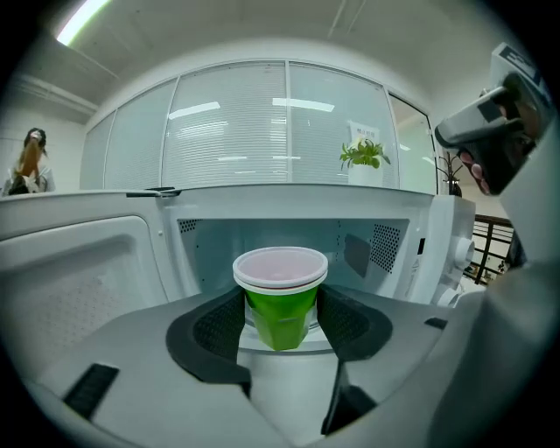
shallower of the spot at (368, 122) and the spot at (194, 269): The spot at (194, 269)
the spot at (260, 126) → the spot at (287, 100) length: 35 centimetres
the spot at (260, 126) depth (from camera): 93 centimetres
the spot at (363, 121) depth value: 95 centimetres
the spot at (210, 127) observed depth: 90 centimetres
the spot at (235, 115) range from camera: 90 centimetres
